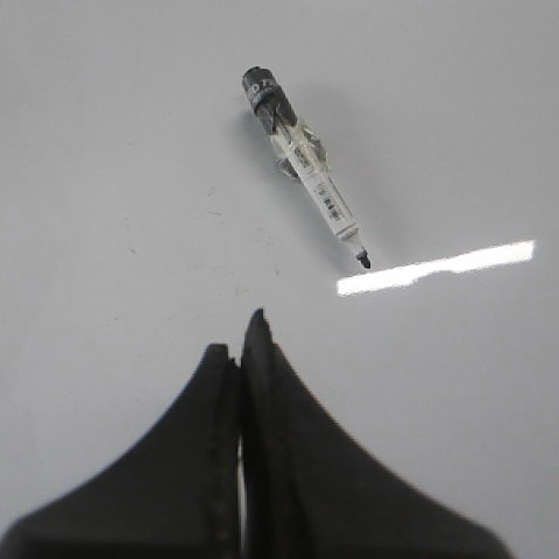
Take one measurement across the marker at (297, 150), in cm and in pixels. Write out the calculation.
Actual size ≈ 11.9 cm
Opposite edges: (244, 76), (361, 240)
Size in the image = √((361 - 244)² + (240 - 76)²) = 201 px
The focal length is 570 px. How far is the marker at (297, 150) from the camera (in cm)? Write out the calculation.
Depth = focal length × actual size / size in the image = 570 × 11.9 / 201 = 33.7 cm
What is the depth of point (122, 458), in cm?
7.6
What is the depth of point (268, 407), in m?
0.093
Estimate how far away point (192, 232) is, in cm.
35.9
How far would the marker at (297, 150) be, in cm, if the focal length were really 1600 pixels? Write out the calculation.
Depth = focal length × actual size / size in the image = 1600 × 11.9 / 201 = 94.7 cm
